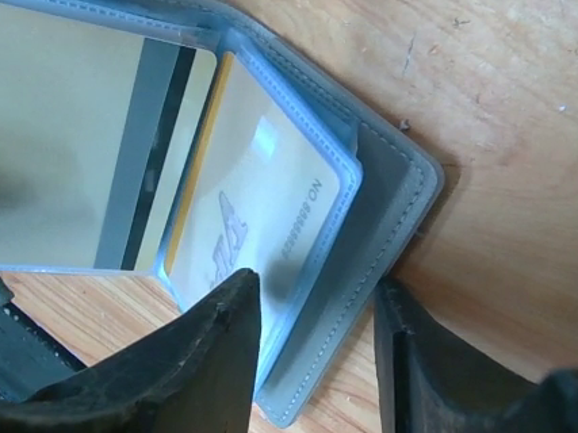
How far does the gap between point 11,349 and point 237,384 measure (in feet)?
0.849

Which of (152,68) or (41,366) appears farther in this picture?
(41,366)

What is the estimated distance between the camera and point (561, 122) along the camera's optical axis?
110 millimetres

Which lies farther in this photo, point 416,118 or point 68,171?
point 68,171

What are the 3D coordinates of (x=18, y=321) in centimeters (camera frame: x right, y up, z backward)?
(-14.0, -5.5, -31.5)

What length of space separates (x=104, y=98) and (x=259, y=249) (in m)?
0.053

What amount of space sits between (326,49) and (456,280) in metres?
0.064

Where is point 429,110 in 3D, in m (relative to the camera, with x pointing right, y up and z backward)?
(0.032, 0.024, -0.128)

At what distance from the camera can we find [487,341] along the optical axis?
0.135 metres

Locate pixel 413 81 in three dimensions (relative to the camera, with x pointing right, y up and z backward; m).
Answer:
(0.028, 0.030, -0.129)

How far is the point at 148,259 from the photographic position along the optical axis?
19.2 centimetres

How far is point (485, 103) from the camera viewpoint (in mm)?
119

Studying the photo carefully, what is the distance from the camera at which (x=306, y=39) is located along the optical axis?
0.144 meters

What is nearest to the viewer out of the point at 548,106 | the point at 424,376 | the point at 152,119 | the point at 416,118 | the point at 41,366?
the point at 424,376

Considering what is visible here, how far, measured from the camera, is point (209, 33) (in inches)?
5.70

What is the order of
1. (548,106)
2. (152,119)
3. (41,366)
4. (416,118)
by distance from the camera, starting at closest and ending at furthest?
(548,106) < (416,118) < (152,119) < (41,366)

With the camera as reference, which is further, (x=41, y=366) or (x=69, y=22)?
(x=41, y=366)

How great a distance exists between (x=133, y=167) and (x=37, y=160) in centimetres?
2.4

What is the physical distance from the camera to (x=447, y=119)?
0.126 meters

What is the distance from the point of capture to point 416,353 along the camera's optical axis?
8.9 centimetres

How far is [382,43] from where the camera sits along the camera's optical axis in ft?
0.429

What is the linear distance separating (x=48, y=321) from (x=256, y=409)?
0.138m
